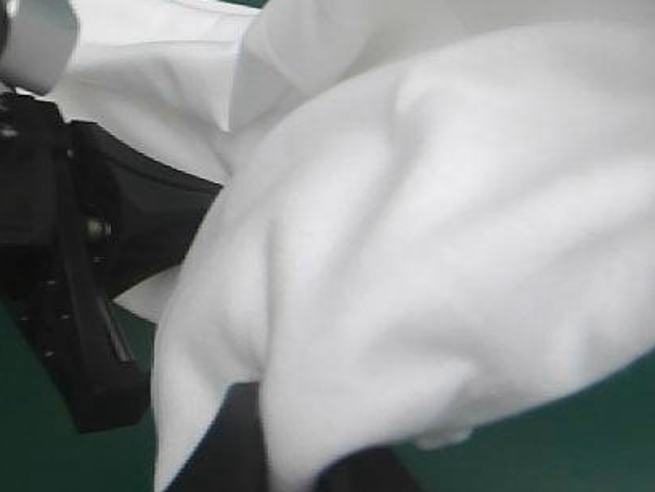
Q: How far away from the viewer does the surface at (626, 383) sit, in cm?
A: 25.9cm
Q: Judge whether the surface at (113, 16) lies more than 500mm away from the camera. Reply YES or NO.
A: NO
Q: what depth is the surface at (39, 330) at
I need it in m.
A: 0.233m
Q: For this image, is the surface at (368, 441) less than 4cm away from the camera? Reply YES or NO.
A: NO
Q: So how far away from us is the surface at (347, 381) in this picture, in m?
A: 0.100m
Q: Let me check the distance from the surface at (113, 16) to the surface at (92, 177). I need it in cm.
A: 12.8cm
